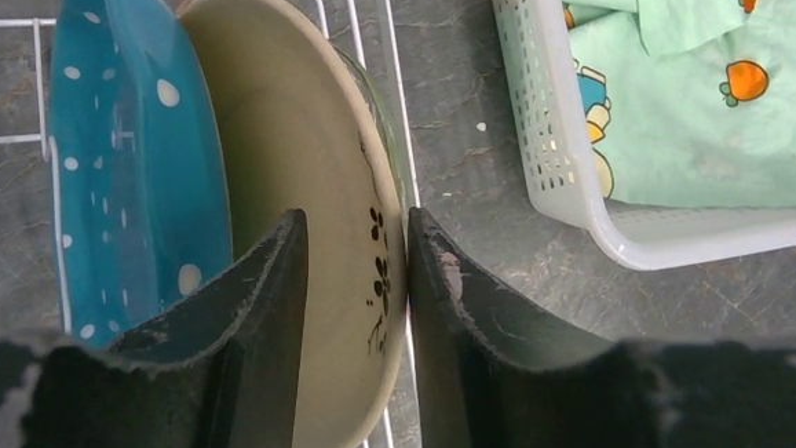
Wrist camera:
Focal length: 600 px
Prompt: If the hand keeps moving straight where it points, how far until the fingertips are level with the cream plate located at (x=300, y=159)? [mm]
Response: 28 mm

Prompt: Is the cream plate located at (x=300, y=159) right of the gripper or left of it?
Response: Left

